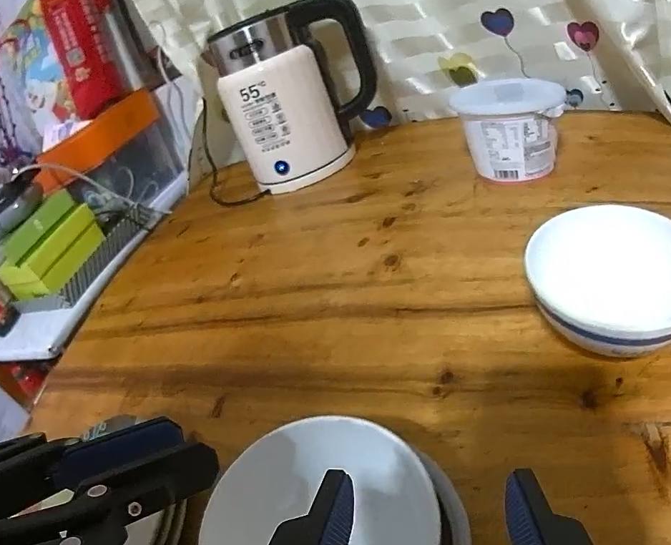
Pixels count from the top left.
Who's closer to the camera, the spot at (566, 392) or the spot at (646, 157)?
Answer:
spot at (566, 392)
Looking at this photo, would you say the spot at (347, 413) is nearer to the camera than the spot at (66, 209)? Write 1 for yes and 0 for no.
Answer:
1
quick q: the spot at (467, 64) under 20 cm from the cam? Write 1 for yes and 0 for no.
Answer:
0
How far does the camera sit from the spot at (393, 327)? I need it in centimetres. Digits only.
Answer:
31.2
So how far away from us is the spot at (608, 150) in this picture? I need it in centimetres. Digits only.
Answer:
42.1
